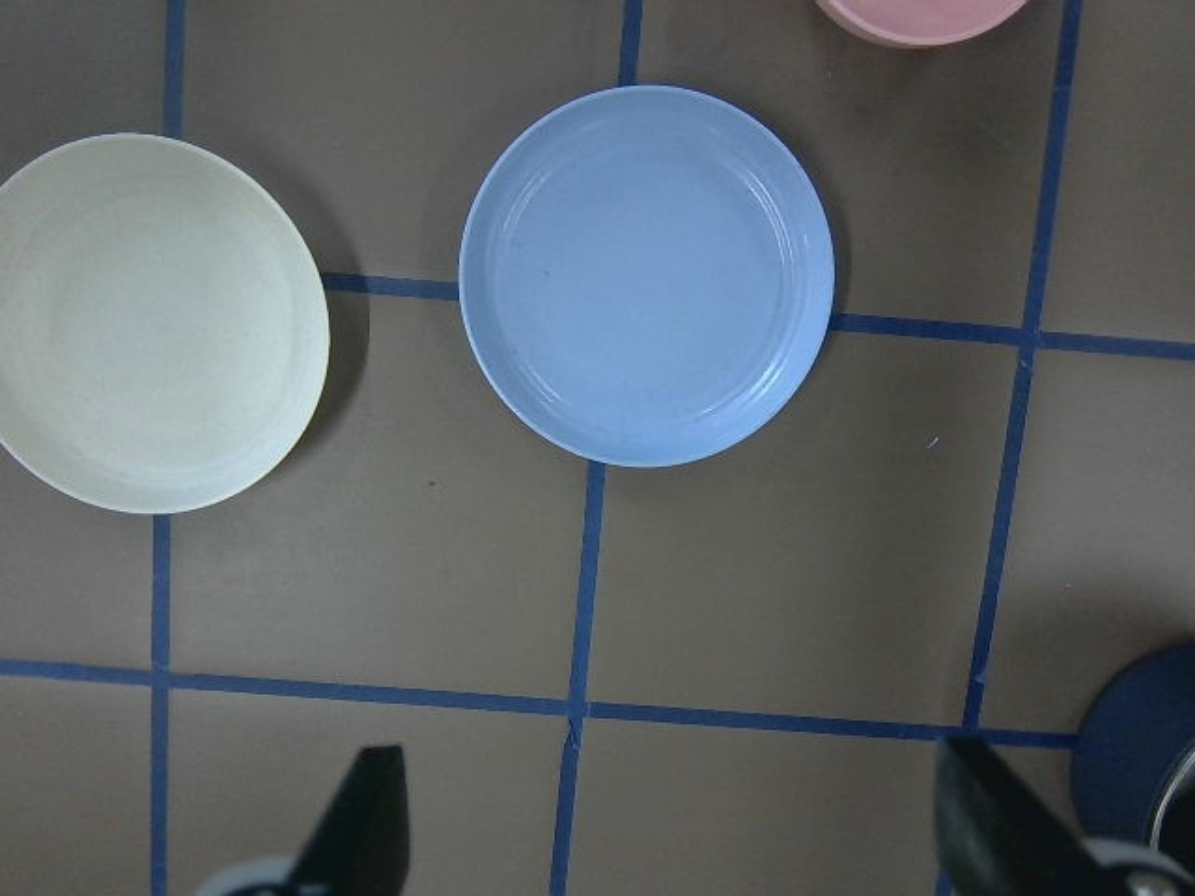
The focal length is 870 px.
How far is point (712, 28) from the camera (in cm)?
47.1
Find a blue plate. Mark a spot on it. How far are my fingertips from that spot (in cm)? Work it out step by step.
Where the fingertips would meet: at (665, 760), depth ≈ 16.0 cm
Blue plate: at (648, 252), depth ≈ 48.1 cm
Ahead = object depth - fingertip depth = 48.1 - 16.0 = 32.1 cm
Right of the fingertips ≈ 1.5 cm
Down from the fingertips ≈ -16.6 cm
Total distance = sqrt(ahead^2 + right^2 + down^2) = sqrt(32.1^2 + 1.5^2 + (-16.6)^2) = 36.2 cm
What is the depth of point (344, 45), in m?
0.469
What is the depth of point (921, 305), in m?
0.493
